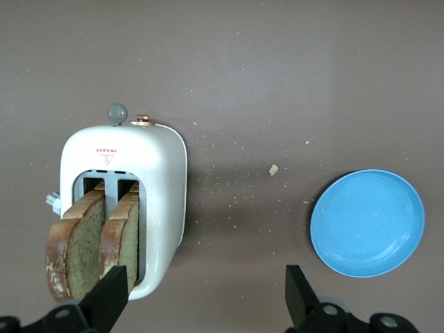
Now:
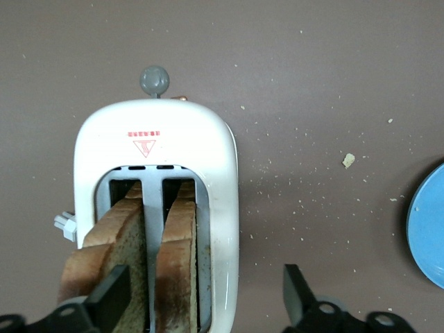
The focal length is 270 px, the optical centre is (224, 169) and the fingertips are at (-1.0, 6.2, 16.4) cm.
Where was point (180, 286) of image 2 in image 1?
[114, 244]
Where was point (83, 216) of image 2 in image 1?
[65, 199]
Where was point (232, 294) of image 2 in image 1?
[161, 258]
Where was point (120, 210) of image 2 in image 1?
[88, 198]
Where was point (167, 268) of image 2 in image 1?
[107, 233]
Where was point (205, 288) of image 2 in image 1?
[143, 252]
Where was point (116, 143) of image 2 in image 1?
[88, 154]
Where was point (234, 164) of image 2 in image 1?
[170, 172]
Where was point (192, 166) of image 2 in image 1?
[137, 173]
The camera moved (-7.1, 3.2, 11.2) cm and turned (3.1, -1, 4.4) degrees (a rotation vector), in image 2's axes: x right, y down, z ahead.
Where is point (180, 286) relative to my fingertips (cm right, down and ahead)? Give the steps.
Match in image 1: (114, 244)
Lens distortion: small
With the camera's turn undone = (114, 244) rotated by (-3.1, 1, -4.4) degrees = (124, 268)
Parallax in x = 124 - 180 = -56 px
Pixels from centre = 124 - 224 = -100 px
Depth = (focal length * move right - pixels from centre * move ahead) / parallax = (270 * (-7.1) - (-100) * 11.2) / (-56) = (-1917 - (-1120)) / (-56) = -797 / (-56) = 14.2 cm
Right of the camera = (x - centre x) * depth / focal length = (180 - 224) * 14.2 / 270 = -2.3 cm
Down from the camera = (y - centre y) * depth / focal length = (286 - 169) * 14.2 / 270 = 6.2 cm
Offset = (right, down, depth) - fingertips = (-2.3, 6.2, 14.2) - (-1.0, 6.2, 16.4) = (-1.3, 0.0, -2.2) cm
Between the fingers? yes
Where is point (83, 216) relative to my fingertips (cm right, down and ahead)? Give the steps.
Match in image 1: (65, 199)
Lens distortion: small, but the point shifts too little to triangulate reliably
Depth: about 20.9 cm
Right of the camera = (x - centre x) * depth / focal length = (83 - 224) * 20.9 / 270 = -10.9 cm
Down from the camera = (y - centre y) * depth / focal length = (216 - 169) * 20.9 / 270 = 3.6 cm
Offset = (right, down, depth) - fingertips = (-10.9, 3.6, 20.9) - (-1.0, 6.2, 16.4) = (-9.9, -2.6, 4.5) cm
Between the fingers? no
